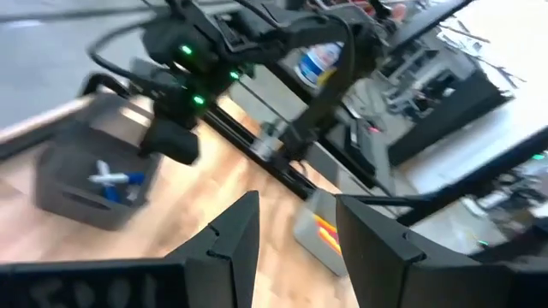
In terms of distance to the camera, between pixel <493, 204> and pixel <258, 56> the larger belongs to pixel <493, 204>.
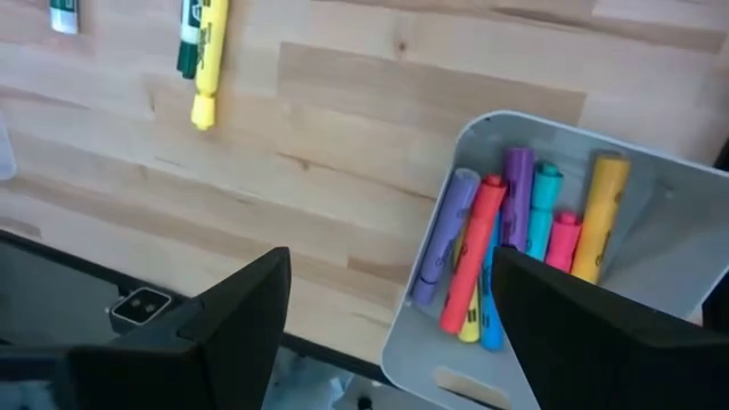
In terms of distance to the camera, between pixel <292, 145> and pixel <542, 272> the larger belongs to pixel <292, 145>.
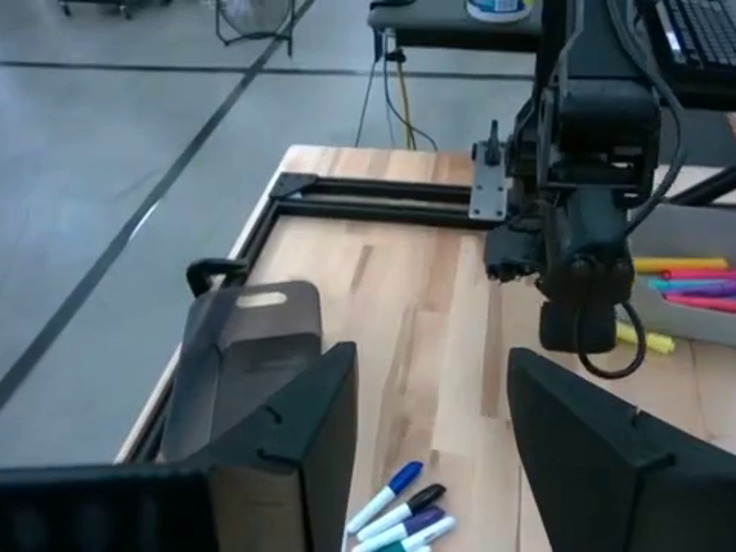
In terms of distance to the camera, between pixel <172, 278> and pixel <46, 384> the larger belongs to pixel <172, 278>.
